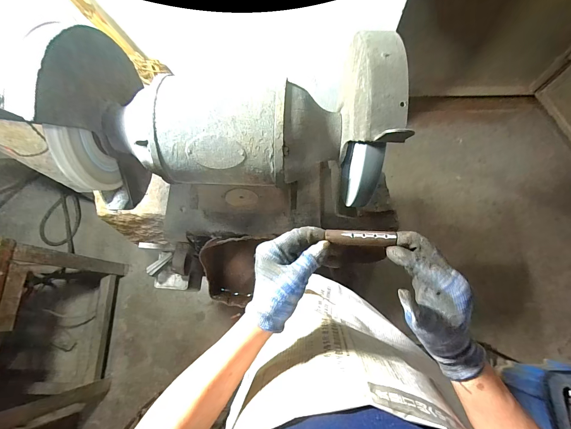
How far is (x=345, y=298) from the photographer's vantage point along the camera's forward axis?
604mm

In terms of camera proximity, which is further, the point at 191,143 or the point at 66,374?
the point at 66,374

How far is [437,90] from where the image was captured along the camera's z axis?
1.536m

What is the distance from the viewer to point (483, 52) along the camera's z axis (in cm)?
139.1

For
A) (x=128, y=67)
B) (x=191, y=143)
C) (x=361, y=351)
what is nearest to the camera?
(x=361, y=351)

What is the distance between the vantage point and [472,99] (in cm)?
153.7

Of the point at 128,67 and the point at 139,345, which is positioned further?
the point at 139,345

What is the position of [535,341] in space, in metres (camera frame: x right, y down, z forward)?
(1.071, 0.544, 1.252)

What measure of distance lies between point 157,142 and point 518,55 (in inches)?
66.44

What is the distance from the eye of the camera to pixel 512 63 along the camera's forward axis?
1405 millimetres

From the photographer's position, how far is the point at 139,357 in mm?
1298

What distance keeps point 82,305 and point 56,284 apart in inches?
5.91

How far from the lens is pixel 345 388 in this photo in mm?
289

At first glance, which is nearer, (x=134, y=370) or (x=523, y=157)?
(x=134, y=370)

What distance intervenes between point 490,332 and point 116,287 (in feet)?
5.567

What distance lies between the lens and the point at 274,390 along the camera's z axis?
1.047 ft

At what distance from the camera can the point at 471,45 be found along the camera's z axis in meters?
1.384

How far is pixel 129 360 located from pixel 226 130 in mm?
1317

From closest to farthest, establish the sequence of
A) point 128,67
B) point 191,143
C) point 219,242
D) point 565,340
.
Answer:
point 191,143
point 128,67
point 219,242
point 565,340

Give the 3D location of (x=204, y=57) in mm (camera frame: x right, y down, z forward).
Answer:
(-288, -559, 1078)

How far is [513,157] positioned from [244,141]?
154.7 cm

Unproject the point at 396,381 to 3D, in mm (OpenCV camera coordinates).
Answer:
(115, 175, 305)

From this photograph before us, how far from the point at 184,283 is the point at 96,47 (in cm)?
47.2
